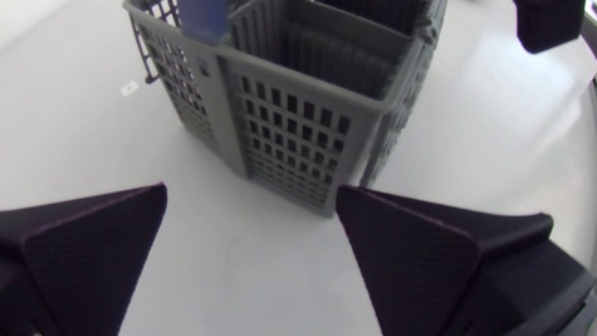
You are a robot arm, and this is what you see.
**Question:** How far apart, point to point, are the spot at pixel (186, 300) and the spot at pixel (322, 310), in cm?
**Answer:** 8.3 centimetres

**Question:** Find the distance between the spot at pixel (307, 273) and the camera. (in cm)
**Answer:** 17.1 centimetres

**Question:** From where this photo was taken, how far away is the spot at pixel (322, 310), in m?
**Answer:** 0.160 metres

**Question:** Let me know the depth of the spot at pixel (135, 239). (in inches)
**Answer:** 3.0 inches

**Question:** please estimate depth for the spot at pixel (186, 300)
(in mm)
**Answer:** 157 millimetres

